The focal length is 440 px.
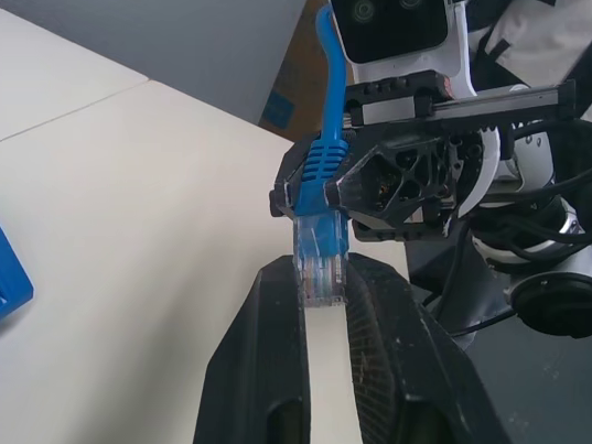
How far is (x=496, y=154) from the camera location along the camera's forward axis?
182 mm

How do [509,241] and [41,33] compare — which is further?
[41,33]

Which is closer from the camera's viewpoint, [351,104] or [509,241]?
[351,104]

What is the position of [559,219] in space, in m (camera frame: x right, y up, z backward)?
(0.167, 0.001, -0.278)

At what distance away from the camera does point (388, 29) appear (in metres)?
0.156

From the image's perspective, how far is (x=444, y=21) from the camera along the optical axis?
0.495 ft

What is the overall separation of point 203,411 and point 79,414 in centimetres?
18.7

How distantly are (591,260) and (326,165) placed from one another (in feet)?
0.861

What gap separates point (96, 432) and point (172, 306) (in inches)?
3.87

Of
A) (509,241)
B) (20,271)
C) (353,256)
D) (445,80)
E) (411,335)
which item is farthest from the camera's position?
(509,241)

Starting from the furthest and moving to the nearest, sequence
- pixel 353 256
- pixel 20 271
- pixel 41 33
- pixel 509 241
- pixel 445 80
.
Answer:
pixel 41 33 → pixel 509 241 → pixel 20 271 → pixel 445 80 → pixel 353 256

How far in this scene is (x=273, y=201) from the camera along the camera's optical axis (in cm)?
11.3

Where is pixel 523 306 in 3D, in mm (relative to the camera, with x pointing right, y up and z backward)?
(165, -62, -317)

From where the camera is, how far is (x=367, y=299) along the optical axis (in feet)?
0.250

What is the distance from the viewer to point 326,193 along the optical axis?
0.102 metres

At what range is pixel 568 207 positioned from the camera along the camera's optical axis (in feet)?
0.913

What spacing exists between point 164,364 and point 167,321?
0.110 feet

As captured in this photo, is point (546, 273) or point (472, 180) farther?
point (546, 273)

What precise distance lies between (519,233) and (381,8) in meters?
0.198

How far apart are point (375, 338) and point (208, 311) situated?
24.9 centimetres

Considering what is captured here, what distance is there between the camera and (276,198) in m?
0.110

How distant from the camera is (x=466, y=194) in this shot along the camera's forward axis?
0.581 feet

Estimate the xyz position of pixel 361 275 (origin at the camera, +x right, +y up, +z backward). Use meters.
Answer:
(0.013, -0.010, -0.085)
